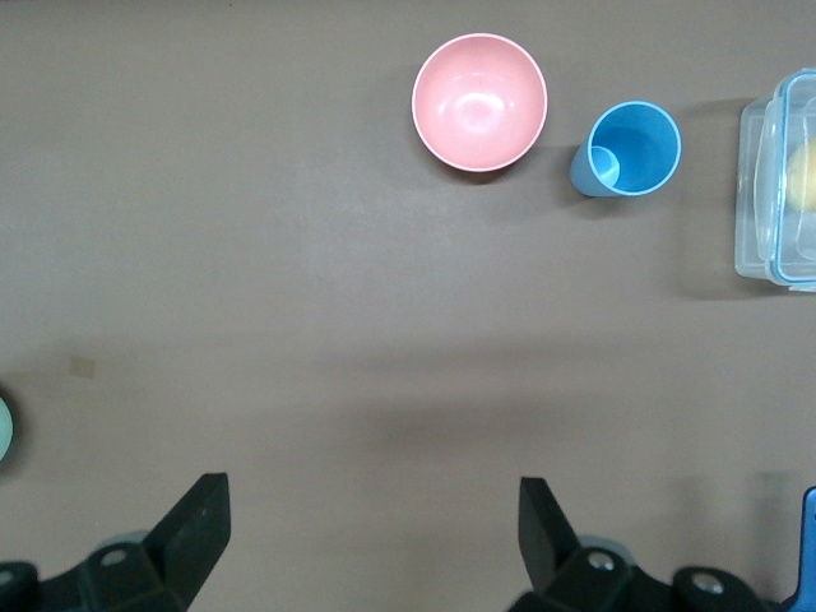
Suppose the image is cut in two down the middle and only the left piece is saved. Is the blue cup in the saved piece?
No.
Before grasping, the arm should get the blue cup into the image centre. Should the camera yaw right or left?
Right.
